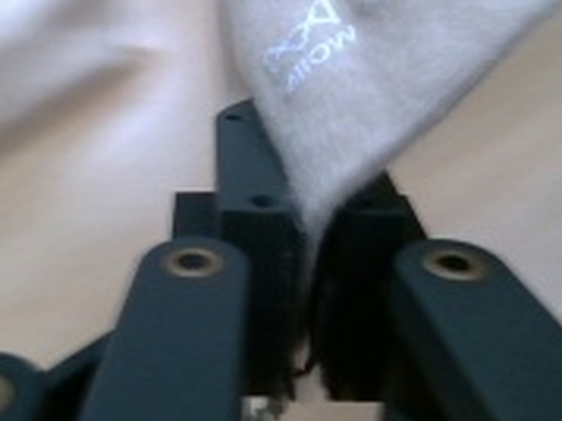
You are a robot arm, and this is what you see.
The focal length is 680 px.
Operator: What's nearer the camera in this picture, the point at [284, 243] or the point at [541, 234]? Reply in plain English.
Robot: Looking at the point at [284, 243] and the point at [541, 234], the camera sits closer to the point at [284, 243].
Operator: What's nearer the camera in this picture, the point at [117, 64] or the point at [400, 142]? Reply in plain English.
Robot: Looking at the point at [117, 64] and the point at [400, 142], the camera sits closer to the point at [400, 142].
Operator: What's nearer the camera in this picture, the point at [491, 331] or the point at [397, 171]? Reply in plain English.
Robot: Looking at the point at [491, 331] and the point at [397, 171], the camera sits closer to the point at [491, 331].
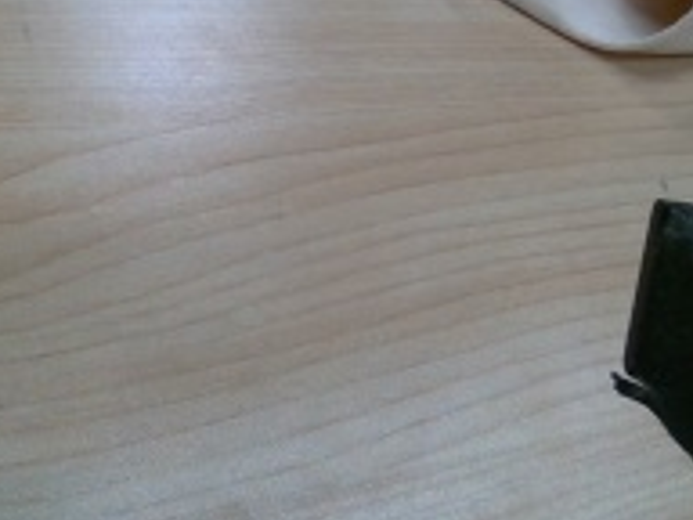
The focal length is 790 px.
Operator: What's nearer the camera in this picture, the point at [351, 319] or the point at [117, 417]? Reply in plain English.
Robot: Looking at the point at [351, 319] and the point at [117, 417], the camera sits closer to the point at [117, 417].
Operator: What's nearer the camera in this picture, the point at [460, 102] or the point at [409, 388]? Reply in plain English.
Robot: Looking at the point at [460, 102] and the point at [409, 388], the camera sits closer to the point at [409, 388].
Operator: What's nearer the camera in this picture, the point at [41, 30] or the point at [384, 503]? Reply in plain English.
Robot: Looking at the point at [41, 30] and the point at [384, 503], the camera sits closer to the point at [384, 503].
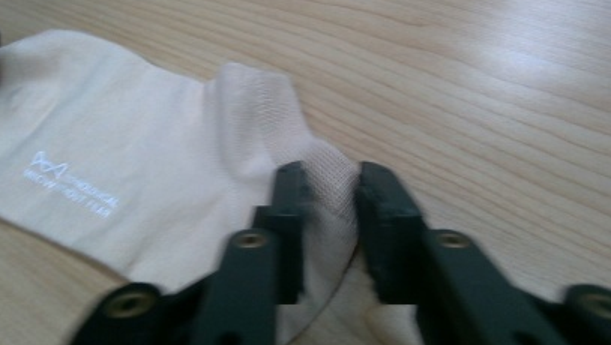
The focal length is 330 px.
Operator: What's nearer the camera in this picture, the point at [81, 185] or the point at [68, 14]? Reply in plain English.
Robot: Looking at the point at [81, 185] and the point at [68, 14], the camera sits closer to the point at [81, 185].
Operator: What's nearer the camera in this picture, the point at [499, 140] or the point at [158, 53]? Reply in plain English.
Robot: Looking at the point at [499, 140] and the point at [158, 53], the camera sits closer to the point at [499, 140].
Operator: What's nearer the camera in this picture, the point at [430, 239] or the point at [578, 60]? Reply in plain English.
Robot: Looking at the point at [430, 239] and the point at [578, 60], the camera sits closer to the point at [430, 239].
